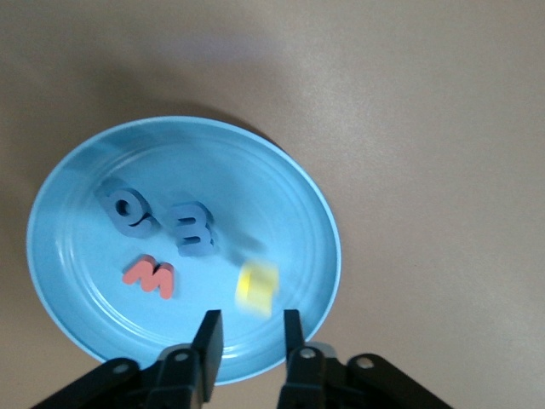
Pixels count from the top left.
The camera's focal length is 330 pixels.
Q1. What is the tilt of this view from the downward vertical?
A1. Around 20°.

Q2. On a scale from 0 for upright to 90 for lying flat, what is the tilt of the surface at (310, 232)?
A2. Around 69°.

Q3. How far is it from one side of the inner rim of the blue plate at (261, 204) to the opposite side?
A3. Around 0.186 m.

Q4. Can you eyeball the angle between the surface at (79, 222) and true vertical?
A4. Around 69°.

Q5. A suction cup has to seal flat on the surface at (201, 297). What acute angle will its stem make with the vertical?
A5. Around 1°.

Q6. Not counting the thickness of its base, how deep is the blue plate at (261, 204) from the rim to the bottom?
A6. Around 0.019 m.

